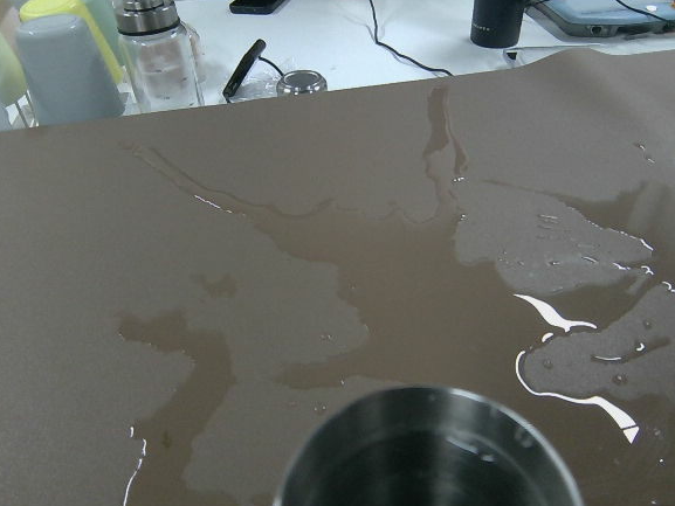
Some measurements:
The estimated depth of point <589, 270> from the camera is 28.4 cm.
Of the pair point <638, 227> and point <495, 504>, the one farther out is point <638, 227>.
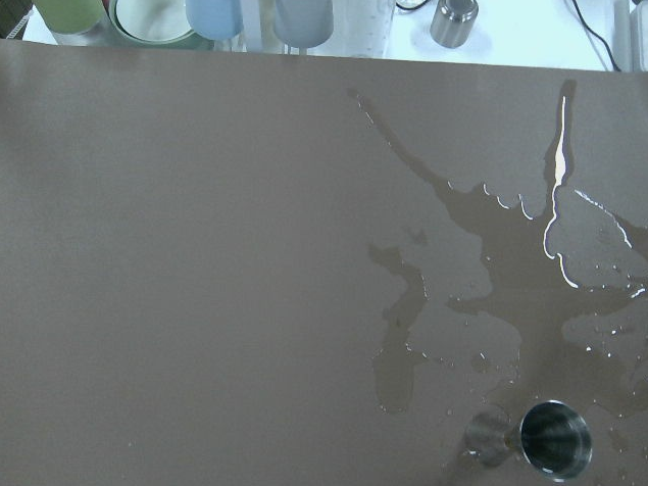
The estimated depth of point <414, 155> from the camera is 50.5 cm.
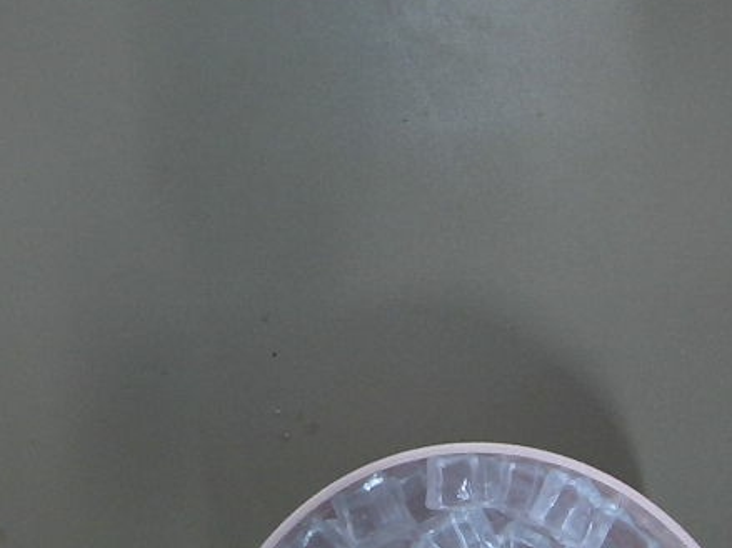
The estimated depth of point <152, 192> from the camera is 38.1 cm.
